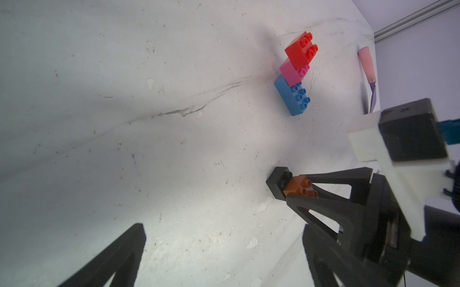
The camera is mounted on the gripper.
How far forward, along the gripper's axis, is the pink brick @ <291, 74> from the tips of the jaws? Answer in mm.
Estimated 183 millimetres.

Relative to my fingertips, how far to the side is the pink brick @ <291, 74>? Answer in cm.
For the pink brick @ <291, 74>: 9.2 centimetres to the right.

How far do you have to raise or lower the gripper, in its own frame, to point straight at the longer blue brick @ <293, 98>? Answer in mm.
The gripper's vertical error to the longer blue brick @ <293, 98>, expressed in its own frame, is 31 millimetres up.

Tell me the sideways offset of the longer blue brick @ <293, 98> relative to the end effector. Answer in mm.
That's 105 millimetres to the right.

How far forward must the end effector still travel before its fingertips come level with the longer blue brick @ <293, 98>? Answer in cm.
Roughly 19.0 centimetres.

